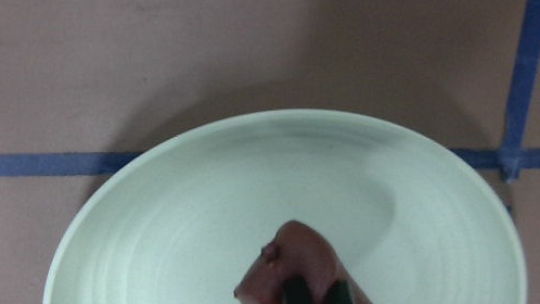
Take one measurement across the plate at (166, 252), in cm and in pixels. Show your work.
True span ~ 18.5 cm
Edge pixels: (52, 262), (515, 228)
Apparent span = sqrt((515 - 52)**2 + (262 - 228)**2) = 464 px
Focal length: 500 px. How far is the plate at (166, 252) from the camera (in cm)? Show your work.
Depth = focal length * true span / apparent span = 500 * 18.5 / 464 = 19.9 cm
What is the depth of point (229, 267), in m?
0.219
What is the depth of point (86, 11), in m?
0.181
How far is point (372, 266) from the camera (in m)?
0.223
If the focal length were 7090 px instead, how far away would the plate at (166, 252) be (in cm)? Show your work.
Depth = focal length * true span / apparent span = 7090 * 18.5 / 464 = 282.7 cm
